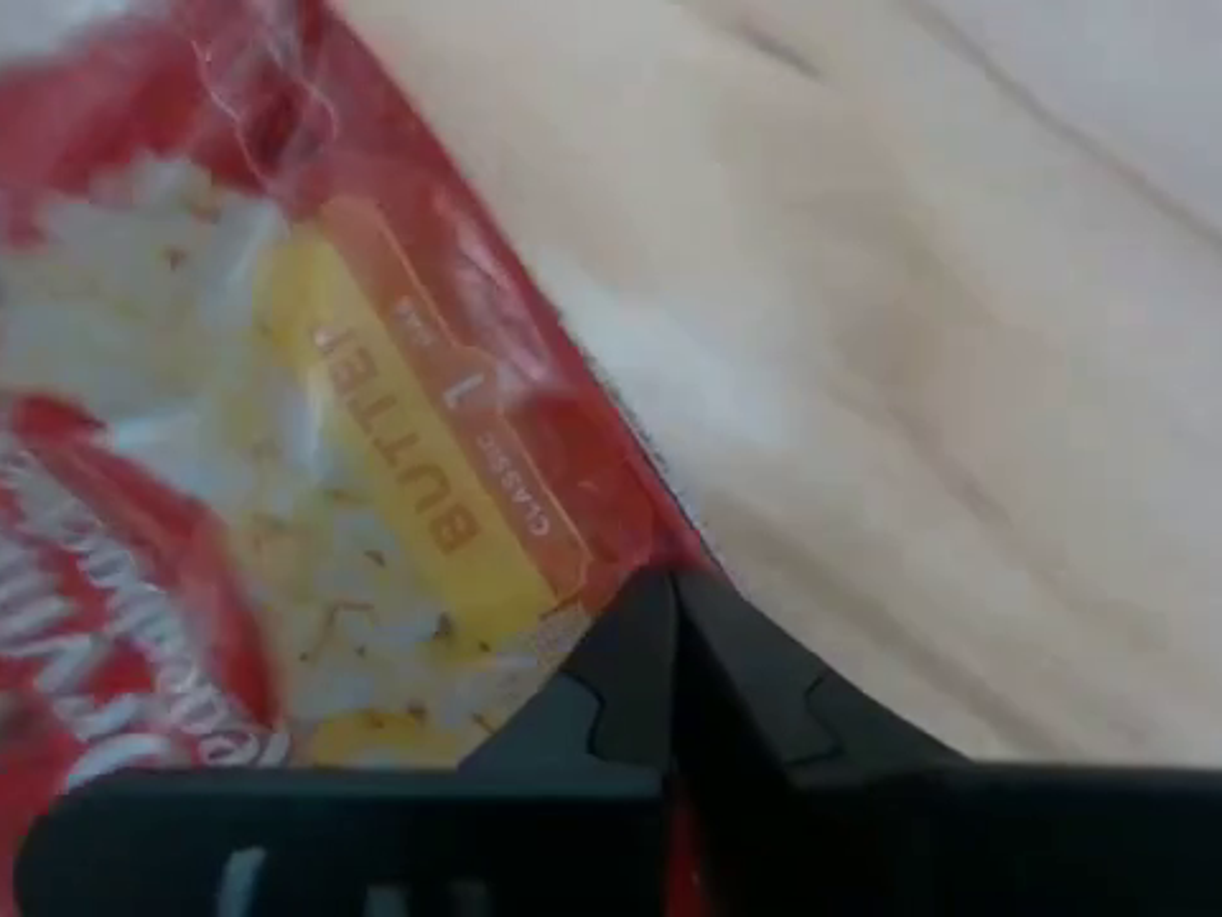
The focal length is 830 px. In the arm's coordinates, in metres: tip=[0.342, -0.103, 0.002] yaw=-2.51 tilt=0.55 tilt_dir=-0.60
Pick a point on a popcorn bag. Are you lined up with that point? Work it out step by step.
Popcorn bag: pixel (240, 508)
Spot straight below the gripper: (670, 601)
Offset right in the picture: about -0.064 m
Offset up in the picture: about 0.013 m
Picture right, in the arm's axes = (cos(yaw), sin(yaw)) = (cos(-2.51), sin(-2.51)) = (-0.807, -0.590)
Picture up, in the arm's axes = (-sin(yaw), cos(yaw)) = (0.590, -0.807)
Move = offset right * picture right + offset up * picture up = -0.064 * (-0.807, -0.590) + 0.013 * (0.590, -0.807) = (0.059, 0.027) m
Goal = tip + move = (0.342, -0.103) + (0.059, 0.027) = (0.401, -0.076) m
Length of the move = sqrt(0.059^2 + 0.027^2) = 0.065 m
Lined up (within 0.02 m)? 0.065 >= 0.02, so no
